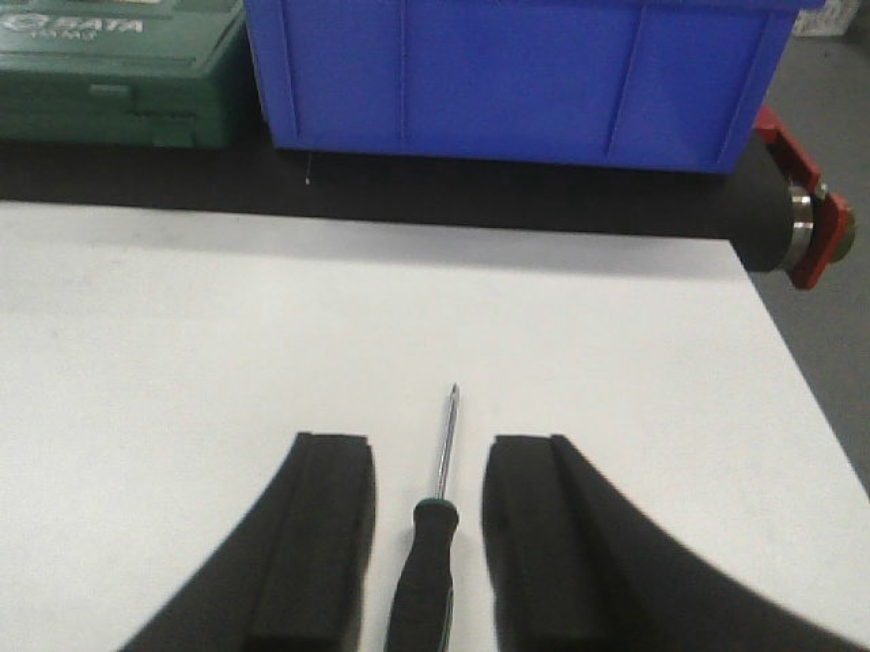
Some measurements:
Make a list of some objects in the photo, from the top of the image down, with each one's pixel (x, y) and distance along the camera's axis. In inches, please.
- green tool case: [142, 72], 23.6 in
- blue plastic bin: [666, 84], 22.8 in
- red metal clamp: [832, 235], 24.5 in
- black screwdriver: [420, 614], 12.5 in

